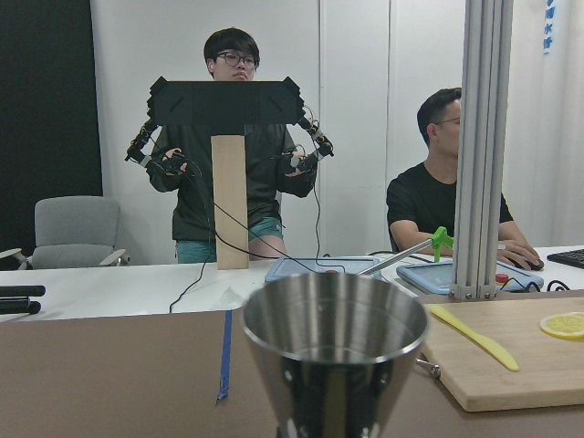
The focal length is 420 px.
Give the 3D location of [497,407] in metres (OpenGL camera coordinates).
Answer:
(0.194, -0.176, -0.400)

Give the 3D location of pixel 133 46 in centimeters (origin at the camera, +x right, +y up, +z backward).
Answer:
(-86.4, 95.5, -230.7)

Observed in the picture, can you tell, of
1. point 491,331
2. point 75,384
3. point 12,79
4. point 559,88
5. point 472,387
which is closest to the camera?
point 472,387

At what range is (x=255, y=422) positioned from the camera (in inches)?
15.49

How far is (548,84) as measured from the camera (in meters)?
2.378

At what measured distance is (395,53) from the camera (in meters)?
2.526

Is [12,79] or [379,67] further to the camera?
[379,67]

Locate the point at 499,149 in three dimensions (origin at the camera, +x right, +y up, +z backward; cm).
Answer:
(31.9, 11.1, -65.2)

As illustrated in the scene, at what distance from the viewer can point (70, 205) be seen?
7.077 feet

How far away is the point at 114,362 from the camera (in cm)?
50.8

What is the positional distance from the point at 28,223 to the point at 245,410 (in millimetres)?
2269

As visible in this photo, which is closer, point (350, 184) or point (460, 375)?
point (460, 375)

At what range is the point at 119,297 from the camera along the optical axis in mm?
1041

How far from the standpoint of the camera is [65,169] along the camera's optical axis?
2.237 m

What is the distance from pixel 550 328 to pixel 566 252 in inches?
38.44

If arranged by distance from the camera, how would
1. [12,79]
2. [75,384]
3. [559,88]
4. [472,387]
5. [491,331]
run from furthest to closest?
[559,88] > [12,79] > [491,331] > [75,384] > [472,387]

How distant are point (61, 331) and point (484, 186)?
660 mm

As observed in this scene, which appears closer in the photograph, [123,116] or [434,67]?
[123,116]

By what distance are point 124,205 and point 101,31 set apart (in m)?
0.944

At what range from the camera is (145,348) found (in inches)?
21.43

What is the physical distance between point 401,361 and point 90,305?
0.958 meters

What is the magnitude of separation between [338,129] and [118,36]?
4.343ft

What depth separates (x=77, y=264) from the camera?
2.098 meters
